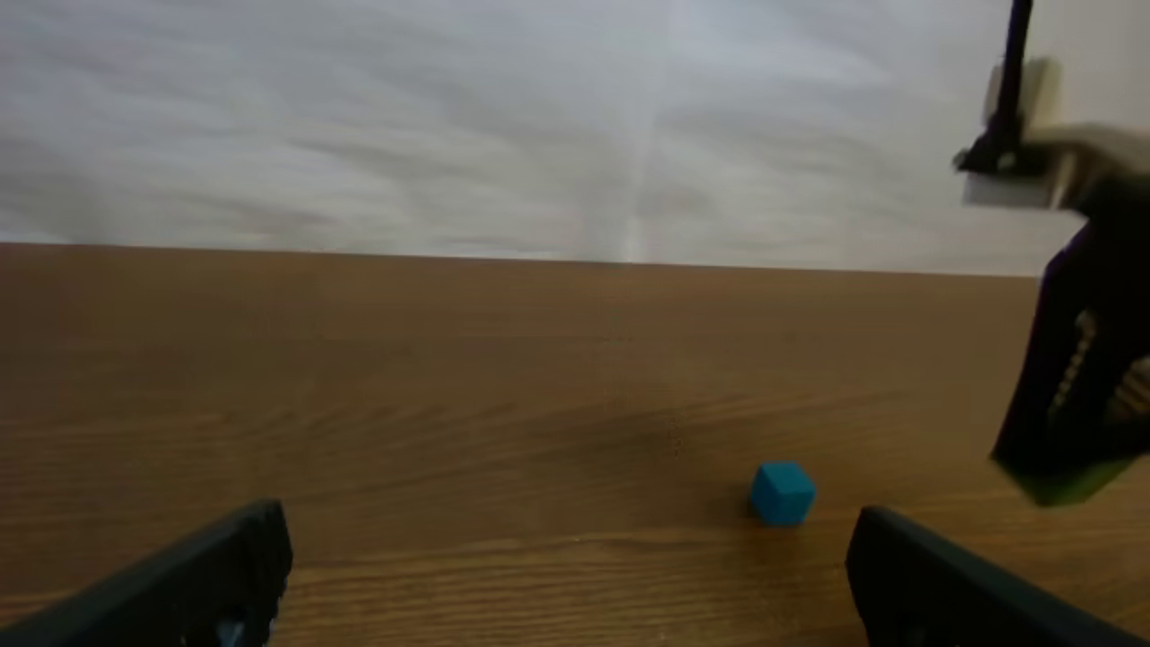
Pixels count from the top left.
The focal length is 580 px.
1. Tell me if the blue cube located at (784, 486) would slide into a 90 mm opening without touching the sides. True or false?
true
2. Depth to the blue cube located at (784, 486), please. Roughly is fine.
approximately 354 mm
